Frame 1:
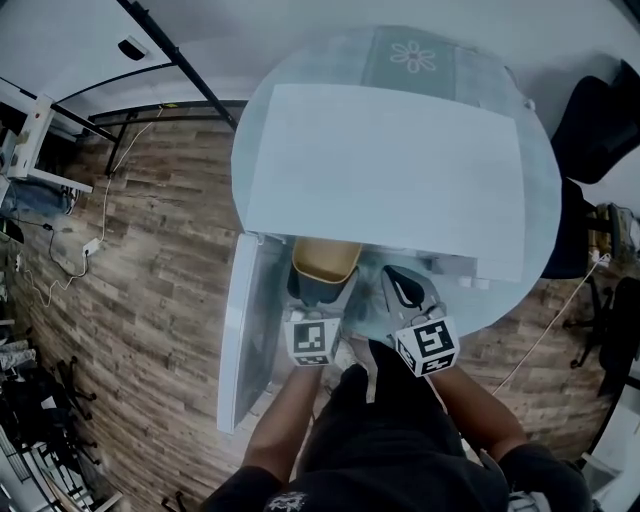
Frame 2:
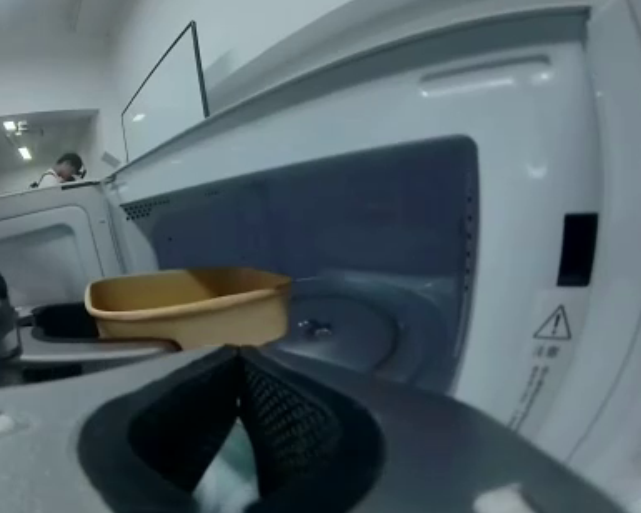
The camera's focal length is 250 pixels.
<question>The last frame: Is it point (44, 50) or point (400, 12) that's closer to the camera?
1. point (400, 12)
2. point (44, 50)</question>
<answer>1</answer>
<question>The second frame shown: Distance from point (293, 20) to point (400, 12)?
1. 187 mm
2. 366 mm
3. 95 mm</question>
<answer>2</answer>
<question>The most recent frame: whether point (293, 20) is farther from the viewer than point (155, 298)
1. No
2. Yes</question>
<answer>2</answer>
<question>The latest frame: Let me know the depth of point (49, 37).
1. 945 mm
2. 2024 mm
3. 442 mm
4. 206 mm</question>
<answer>1</answer>
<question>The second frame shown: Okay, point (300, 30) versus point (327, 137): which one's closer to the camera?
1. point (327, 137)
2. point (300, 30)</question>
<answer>1</answer>
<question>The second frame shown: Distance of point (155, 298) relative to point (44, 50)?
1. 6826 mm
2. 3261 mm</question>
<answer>2</answer>
